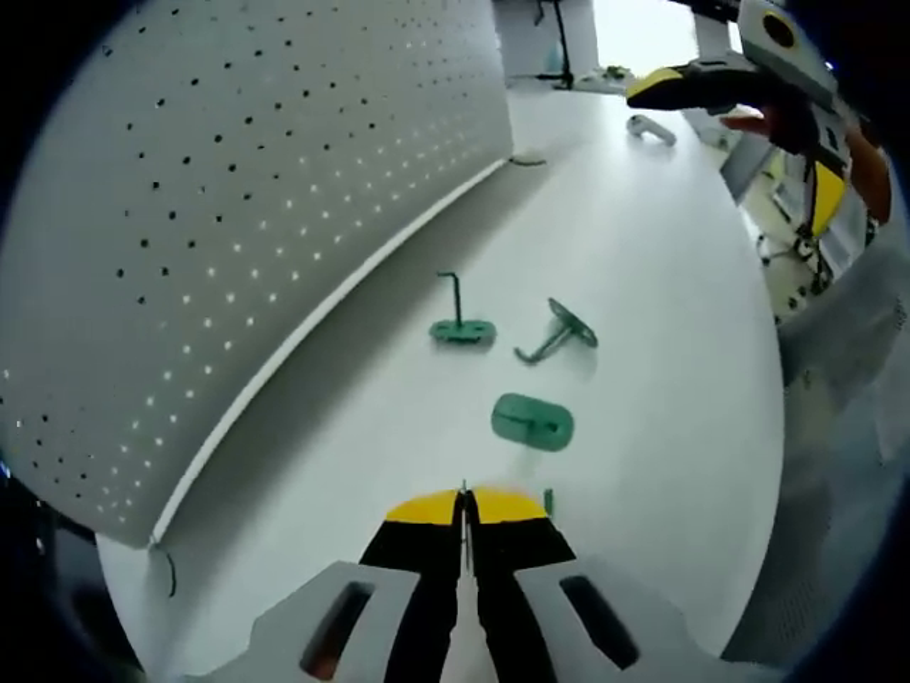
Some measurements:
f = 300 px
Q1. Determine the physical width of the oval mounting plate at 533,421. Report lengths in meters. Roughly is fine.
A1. 0.03 meters

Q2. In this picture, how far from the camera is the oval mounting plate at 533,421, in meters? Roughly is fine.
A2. 0.15 meters

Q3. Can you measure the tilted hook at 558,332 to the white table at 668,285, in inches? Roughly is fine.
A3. 5 inches

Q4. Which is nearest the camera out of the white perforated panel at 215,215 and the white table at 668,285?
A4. the white perforated panel

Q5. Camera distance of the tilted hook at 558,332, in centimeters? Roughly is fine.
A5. 19 centimeters

